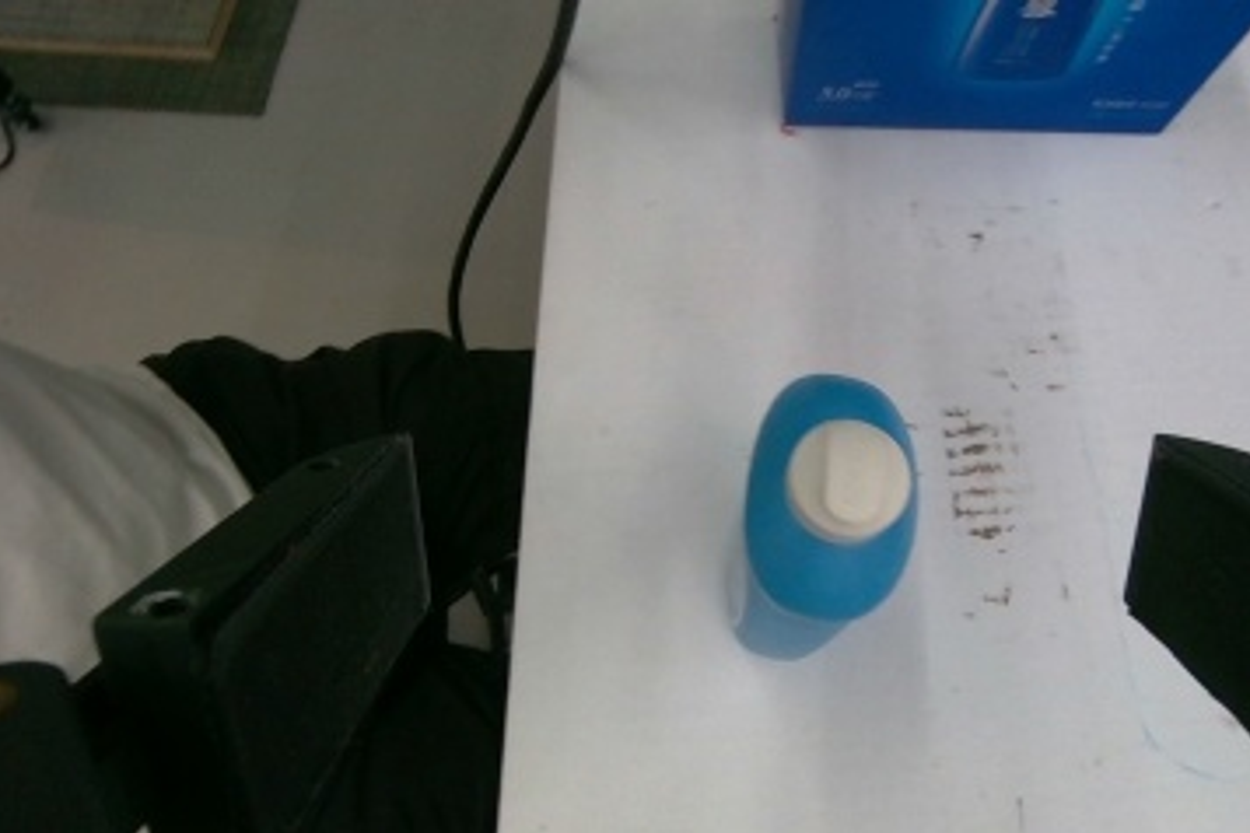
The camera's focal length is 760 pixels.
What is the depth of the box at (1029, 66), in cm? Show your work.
Real size ~ 24.6 cm
Edge pixels: (786, 66), (1216, 66)
Size in pixels = 1216 - 786 = 430 px
Distance = focal length * real size / size in pixels = 760 * 24.6 / 430 = 43.5 cm
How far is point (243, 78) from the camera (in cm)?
130.8
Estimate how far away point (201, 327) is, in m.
1.146
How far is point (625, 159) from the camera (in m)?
0.472
